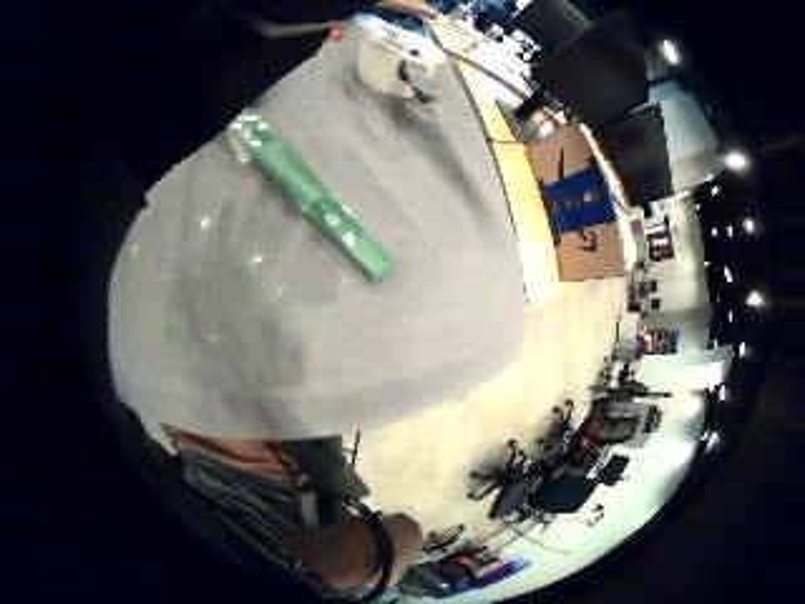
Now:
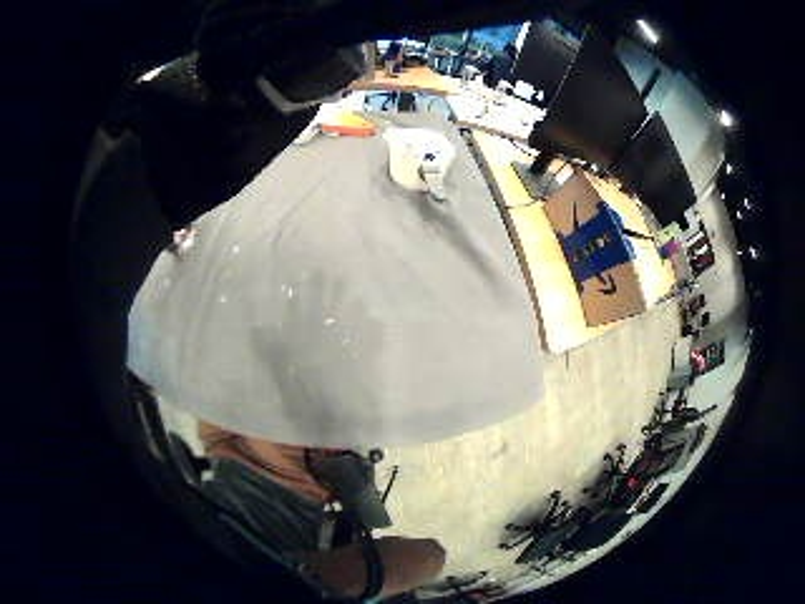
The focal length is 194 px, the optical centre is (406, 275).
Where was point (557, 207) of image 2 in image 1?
[540, 154]
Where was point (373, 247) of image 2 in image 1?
[324, 152]
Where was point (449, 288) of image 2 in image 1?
[427, 215]
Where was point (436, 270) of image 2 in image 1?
[411, 190]
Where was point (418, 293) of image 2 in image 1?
[387, 217]
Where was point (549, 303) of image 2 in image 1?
[527, 251]
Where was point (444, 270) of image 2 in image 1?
[421, 191]
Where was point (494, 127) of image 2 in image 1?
[481, 63]
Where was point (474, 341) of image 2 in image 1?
[456, 285]
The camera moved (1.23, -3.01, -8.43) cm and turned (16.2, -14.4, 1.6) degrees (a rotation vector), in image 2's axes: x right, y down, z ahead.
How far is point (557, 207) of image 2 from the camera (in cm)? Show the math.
In image 1: (540, 154)
Lens distortion: too large to triangulate
Estimated depth ≈ 43.7 cm
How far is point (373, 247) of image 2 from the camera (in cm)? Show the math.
In image 1: (324, 152)
Lens distortion: too large to triangulate
Estimated depth ≈ 30.8 cm
